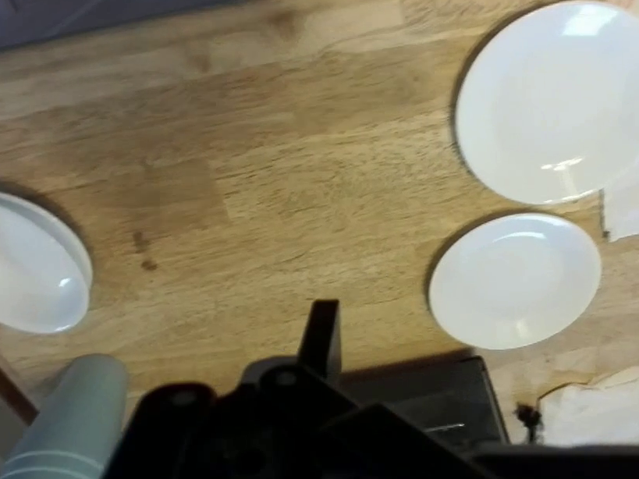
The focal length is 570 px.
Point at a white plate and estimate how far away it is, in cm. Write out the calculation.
Position in the image: (562, 97)
Edge pixels: (501, 194), (620, 9)
Size in pixels = √((620 − 501)² + (194 − 9)²) = 220 px
Actual size ≈ 16.8 cm
Distance from the camera = focal length × actual size / size in pixels = 570 × 16.8 / 220 = 43.5 cm
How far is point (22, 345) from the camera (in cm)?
56.5
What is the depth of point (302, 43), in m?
0.423
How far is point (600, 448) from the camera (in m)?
0.097
